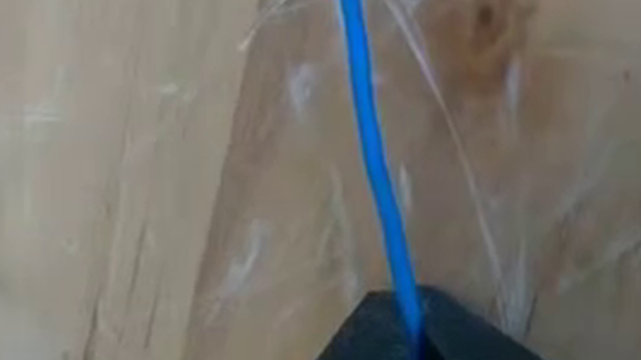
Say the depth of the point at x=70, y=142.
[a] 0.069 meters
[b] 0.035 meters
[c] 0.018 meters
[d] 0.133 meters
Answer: d
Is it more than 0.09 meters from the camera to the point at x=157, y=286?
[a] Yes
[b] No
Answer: a
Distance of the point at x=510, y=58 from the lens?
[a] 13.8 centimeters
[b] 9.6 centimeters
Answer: b
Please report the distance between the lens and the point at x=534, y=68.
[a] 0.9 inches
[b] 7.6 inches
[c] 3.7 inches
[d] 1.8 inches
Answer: c
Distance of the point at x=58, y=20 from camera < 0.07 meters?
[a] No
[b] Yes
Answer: a
